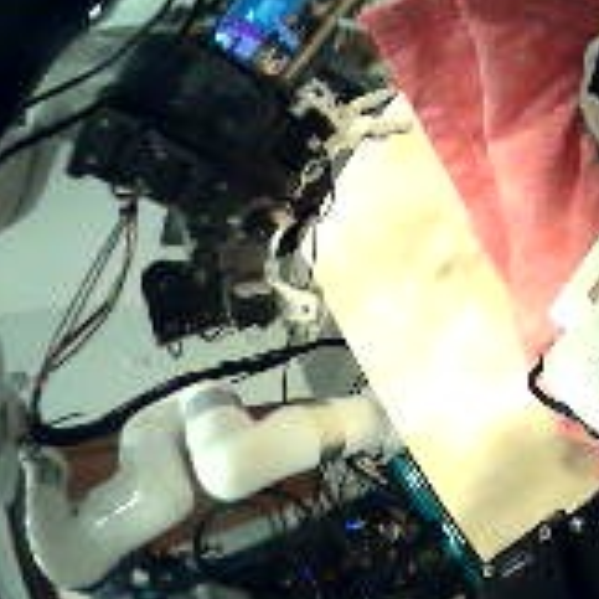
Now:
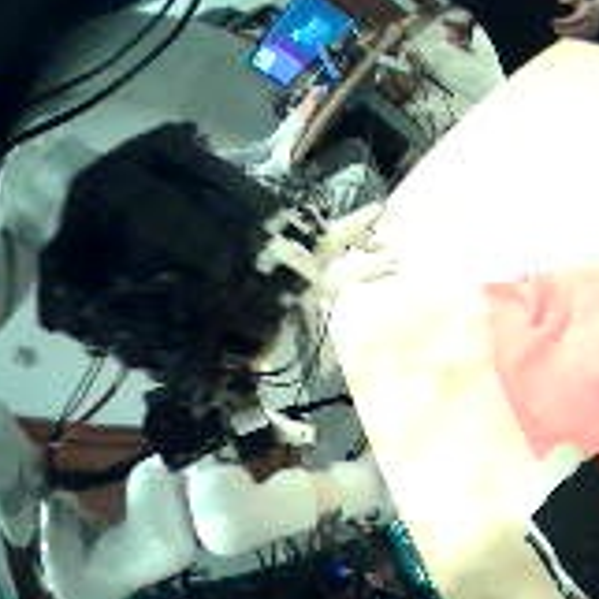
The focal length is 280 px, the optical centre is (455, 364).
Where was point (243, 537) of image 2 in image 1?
[245, 476]
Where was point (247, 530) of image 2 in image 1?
[248, 468]
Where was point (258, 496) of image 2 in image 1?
[258, 433]
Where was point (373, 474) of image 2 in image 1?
[374, 408]
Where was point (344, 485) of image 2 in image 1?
[345, 420]
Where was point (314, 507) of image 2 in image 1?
[316, 443]
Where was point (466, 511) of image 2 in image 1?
[466, 416]
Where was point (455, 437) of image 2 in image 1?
[447, 342]
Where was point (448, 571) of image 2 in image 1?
[454, 485]
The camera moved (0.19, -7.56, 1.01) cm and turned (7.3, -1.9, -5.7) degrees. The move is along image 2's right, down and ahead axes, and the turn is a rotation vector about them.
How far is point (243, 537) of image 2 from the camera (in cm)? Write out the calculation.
In image 1: (245, 476)
Lens distortion: too large to triangulate
Estimated depth ≈ 24.8 cm
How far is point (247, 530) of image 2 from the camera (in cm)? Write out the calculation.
In image 1: (248, 468)
Lens distortion: too large to triangulate
Estimated depth ≈ 25.4 cm
